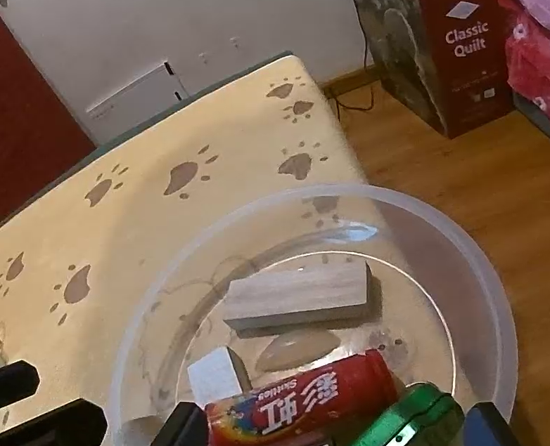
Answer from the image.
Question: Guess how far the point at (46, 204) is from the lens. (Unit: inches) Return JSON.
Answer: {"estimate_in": 21.3}

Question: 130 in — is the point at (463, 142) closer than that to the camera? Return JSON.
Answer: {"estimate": true}

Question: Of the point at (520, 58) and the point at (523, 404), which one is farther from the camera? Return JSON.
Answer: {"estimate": "point at (520, 58)"}

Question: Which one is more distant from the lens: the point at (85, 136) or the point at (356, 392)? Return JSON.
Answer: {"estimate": "point at (85, 136)"}

